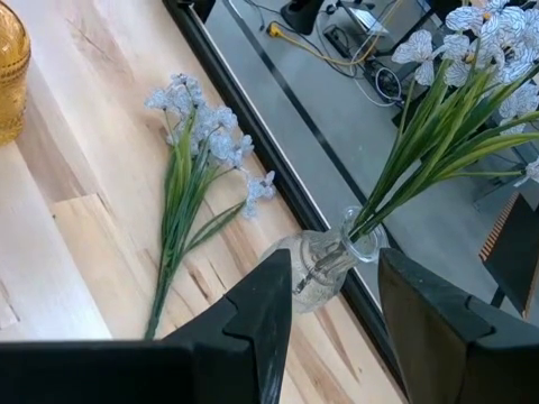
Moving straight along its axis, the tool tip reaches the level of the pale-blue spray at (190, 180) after 0.239 metres.
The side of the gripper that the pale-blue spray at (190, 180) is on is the left.
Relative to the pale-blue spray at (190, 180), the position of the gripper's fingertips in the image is lower.
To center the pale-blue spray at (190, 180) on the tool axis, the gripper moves 0.119 metres to the left and 0.045 metres down.
